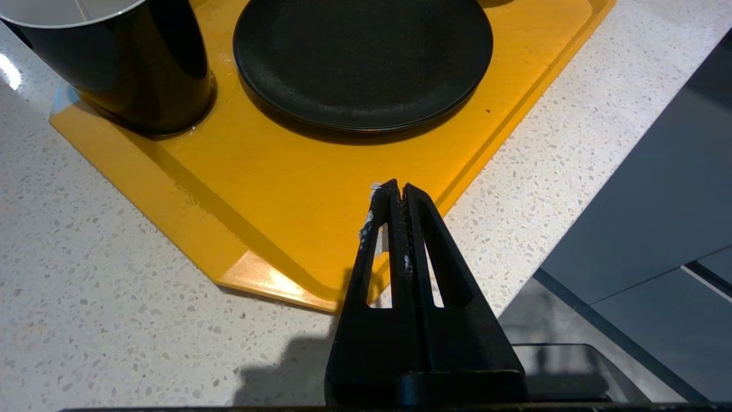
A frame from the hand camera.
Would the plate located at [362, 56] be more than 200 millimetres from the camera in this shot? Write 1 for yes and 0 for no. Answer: 1
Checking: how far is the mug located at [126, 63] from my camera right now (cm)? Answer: 20.7
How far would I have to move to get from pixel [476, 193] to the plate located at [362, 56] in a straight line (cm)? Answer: 14.2
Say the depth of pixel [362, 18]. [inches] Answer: 12.6
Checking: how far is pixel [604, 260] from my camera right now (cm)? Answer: 82.1
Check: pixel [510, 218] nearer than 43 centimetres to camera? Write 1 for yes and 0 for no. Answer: 1
